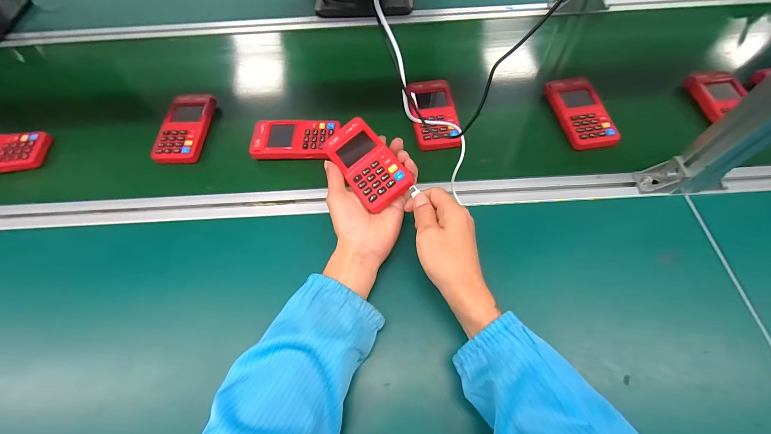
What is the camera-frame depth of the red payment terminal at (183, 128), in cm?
54.0
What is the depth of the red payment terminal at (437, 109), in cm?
53.3
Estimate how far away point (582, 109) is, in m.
0.504
